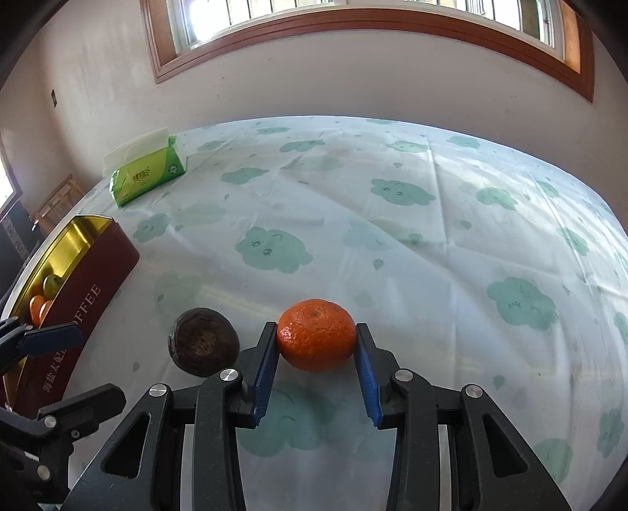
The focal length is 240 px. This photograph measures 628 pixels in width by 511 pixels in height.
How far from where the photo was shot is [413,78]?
44.3 centimetres

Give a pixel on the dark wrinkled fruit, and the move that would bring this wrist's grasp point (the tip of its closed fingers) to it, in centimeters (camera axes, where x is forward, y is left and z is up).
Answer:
[203, 341], offset (-1.4, 6.1, -0.3)

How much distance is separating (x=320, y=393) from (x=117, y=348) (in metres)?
0.160

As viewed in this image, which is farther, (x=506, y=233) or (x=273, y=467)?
(x=506, y=233)

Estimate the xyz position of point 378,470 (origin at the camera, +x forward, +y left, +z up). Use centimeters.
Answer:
(8.2, -3.0, -9.7)

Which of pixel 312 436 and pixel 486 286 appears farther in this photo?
pixel 486 286

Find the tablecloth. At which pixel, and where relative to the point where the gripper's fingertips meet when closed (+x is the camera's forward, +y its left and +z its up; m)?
[432,256], offset (0.034, -0.085, 0.044)

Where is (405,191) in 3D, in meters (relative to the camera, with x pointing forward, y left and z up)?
(0.222, -0.090, 0.075)

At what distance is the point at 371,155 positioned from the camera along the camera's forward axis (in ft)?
0.919

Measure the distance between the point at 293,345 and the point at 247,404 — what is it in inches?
1.43

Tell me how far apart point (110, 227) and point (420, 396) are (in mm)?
255

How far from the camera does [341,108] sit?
581mm

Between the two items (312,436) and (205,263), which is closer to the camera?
(312,436)

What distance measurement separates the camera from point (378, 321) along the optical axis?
0.137m

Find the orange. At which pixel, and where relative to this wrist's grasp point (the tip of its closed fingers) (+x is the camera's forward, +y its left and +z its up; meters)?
(316,334), offset (-0.030, 0.001, 0.008)

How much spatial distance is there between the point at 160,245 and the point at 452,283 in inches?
10.25

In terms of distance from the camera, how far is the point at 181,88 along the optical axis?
645mm

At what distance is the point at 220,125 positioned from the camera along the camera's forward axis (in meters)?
0.489

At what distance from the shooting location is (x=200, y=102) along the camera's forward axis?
2.236 feet

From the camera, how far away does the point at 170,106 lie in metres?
0.719
